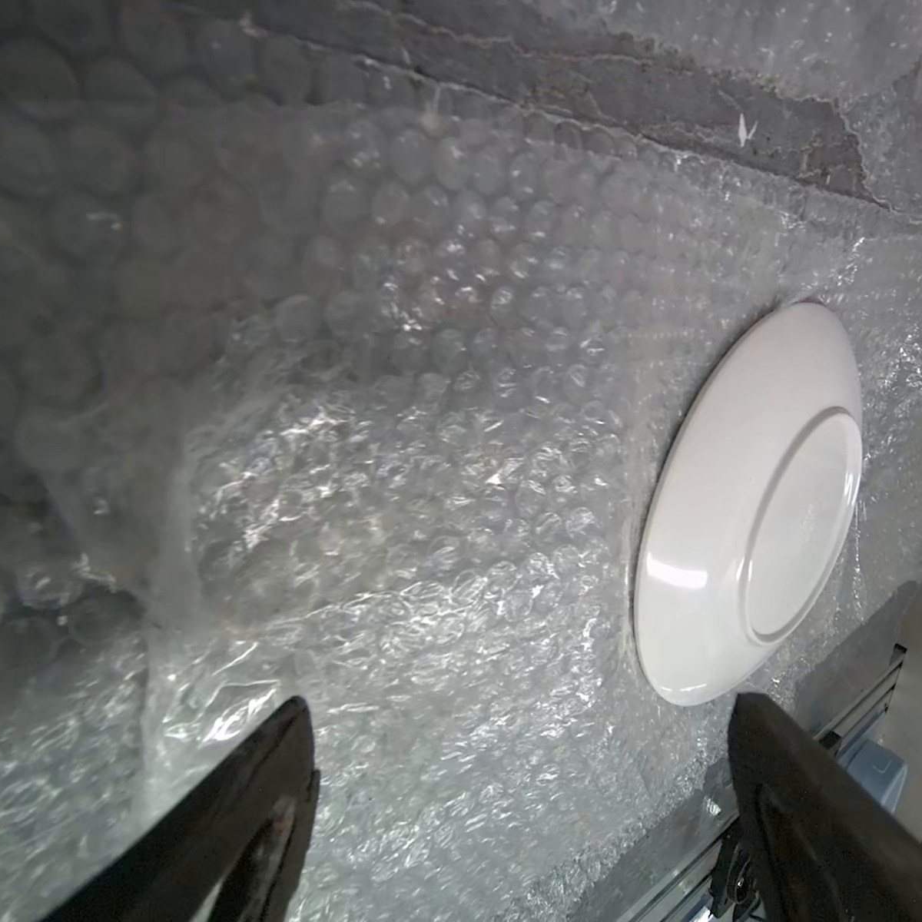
**With depth held fixed, what translation aligns the gripper with the bubble wrap sheet located at <264, 334>?
[1] right 2.0 inches, then up 2.4 inches [2] left 2.0 inches, then up 2.4 inches [3] right 2.0 inches, then down 2.4 inches [4] left 2.0 inches, then down 2.4 inches**
2

**Tell me how much farther the gripper must advance to line up with the bubble wrap sheet located at <264, 334>.
[1] 1.5 inches [2] 3.1 inches [3] 0.4 inches [4] 0.7 inches**
1

